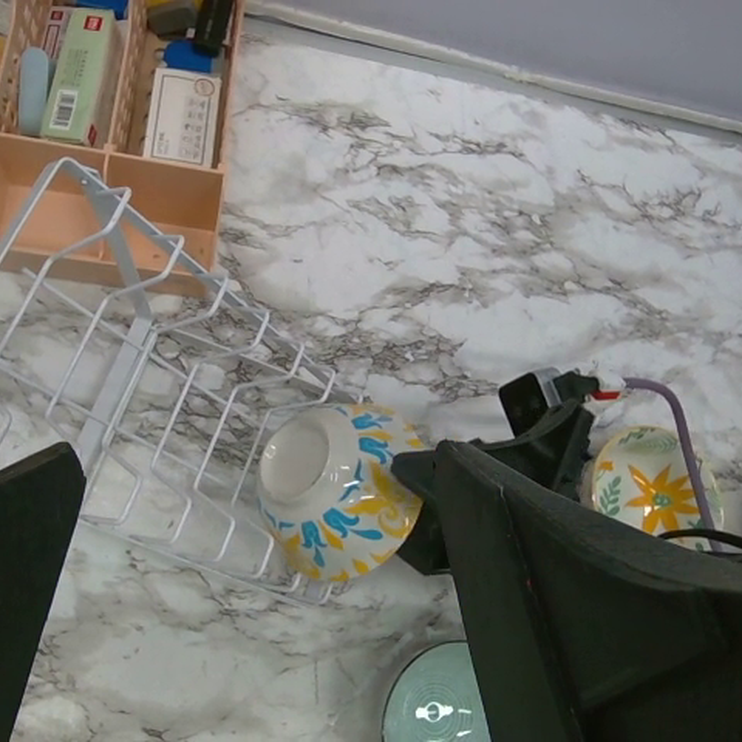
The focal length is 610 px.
Question: How should I move, left or right, to get my gripper in line with the rack @ x=96, y=388?
Answer: left

Question: Please report the distance between the lens and the rack @ x=96, y=388. Use cm. Digits only.
Answer: 46.2

